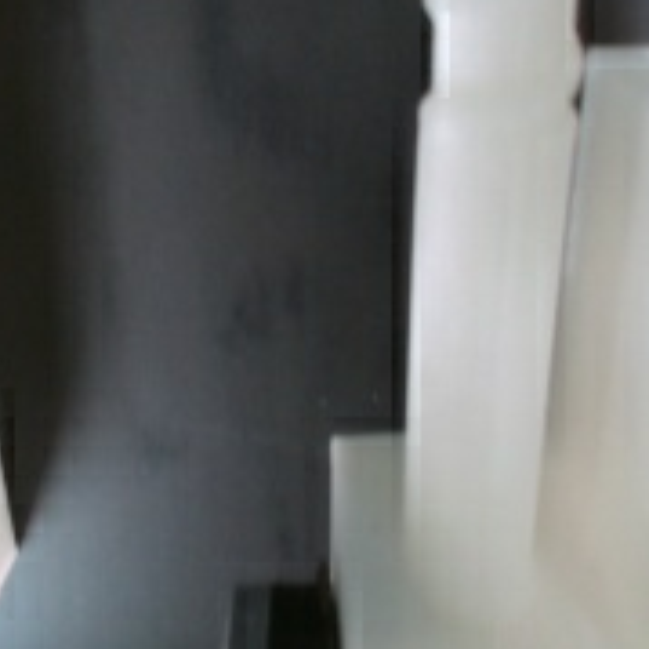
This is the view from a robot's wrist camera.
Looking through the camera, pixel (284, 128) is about 0.12 m away.
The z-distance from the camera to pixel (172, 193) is 0.13 m.
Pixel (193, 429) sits 0.14 m from the camera.
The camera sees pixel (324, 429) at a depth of 0.14 m.
